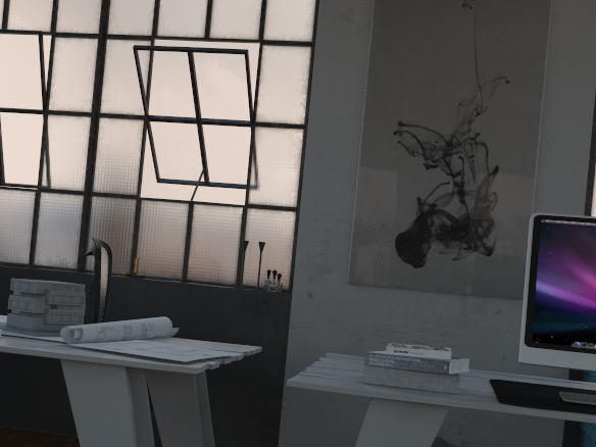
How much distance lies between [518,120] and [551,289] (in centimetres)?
179

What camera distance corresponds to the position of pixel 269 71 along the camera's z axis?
5.01m

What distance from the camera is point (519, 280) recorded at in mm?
4422

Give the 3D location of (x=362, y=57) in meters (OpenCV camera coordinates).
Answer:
(0.32, -0.83, 4.62)

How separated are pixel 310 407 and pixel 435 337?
711 millimetres

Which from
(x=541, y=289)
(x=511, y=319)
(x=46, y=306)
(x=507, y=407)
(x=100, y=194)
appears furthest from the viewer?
(x=100, y=194)

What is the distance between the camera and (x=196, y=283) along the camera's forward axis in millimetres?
4942

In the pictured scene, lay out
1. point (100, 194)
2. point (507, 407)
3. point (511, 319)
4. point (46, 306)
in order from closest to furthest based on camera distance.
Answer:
point (507, 407)
point (46, 306)
point (511, 319)
point (100, 194)

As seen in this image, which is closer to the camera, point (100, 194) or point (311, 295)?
point (311, 295)

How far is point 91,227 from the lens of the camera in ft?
16.7

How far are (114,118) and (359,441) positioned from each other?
311 cm

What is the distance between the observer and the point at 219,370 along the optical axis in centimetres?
477

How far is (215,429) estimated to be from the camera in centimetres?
475

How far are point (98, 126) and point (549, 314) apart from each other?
3096mm

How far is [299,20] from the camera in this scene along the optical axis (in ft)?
16.4

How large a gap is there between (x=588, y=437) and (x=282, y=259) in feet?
5.79

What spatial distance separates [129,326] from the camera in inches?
129

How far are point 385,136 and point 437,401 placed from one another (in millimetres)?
2305

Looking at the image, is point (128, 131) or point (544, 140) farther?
point (128, 131)

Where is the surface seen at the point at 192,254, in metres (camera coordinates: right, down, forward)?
(-0.59, 0.17, 4.99)

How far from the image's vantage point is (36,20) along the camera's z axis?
522 centimetres

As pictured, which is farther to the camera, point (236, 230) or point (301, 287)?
point (236, 230)

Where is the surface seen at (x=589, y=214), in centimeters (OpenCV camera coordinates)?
(146, -4, 470)
